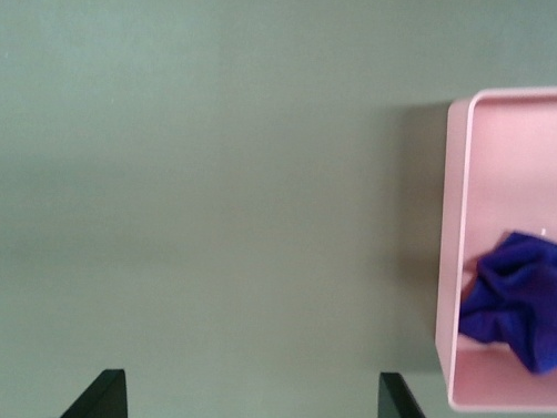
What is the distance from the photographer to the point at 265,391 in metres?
0.57

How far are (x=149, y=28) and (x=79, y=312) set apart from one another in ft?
1.21

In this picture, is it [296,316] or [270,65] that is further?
[296,316]

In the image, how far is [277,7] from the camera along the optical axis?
1.473ft

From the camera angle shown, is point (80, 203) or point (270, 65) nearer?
point (270, 65)

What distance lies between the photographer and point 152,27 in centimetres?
46.7

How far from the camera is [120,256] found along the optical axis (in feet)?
1.78

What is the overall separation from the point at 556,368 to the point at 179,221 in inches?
18.65

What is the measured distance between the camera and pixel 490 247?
1.612 ft

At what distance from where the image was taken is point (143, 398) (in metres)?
0.60

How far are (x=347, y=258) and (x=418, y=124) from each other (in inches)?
6.78

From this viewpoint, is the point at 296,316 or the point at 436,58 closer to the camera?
the point at 436,58

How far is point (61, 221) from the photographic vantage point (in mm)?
538

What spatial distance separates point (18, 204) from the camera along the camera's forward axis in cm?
53.8

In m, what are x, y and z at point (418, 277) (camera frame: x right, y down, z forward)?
(0.169, 0.083, 0.509)

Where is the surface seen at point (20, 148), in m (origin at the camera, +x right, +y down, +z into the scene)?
(-0.309, -0.073, 0.519)

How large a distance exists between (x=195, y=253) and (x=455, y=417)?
0.41 m
